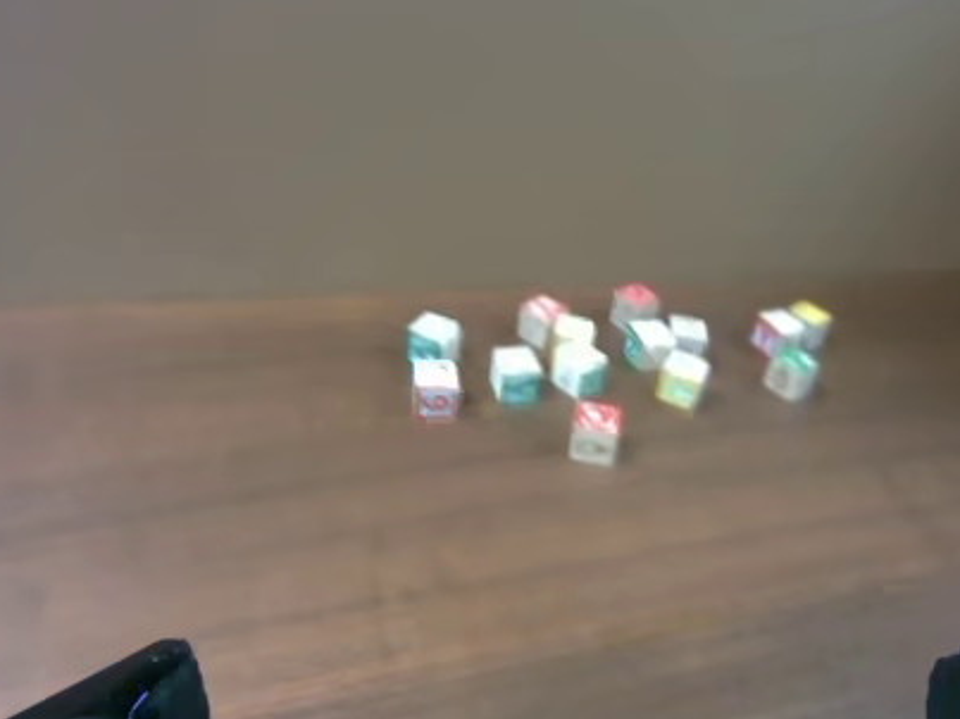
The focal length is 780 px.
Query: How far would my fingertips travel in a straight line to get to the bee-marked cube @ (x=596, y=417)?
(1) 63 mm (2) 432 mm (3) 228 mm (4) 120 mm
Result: (2)
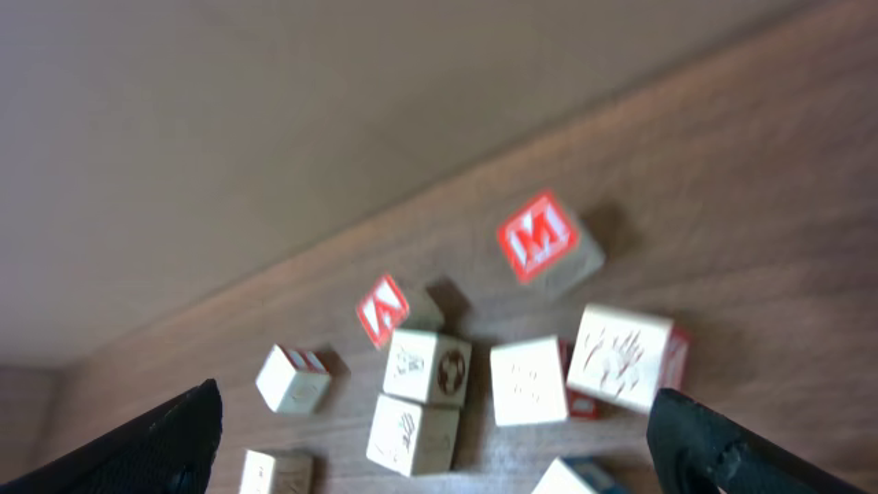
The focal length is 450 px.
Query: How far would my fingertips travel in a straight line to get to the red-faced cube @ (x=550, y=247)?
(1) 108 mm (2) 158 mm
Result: (1)
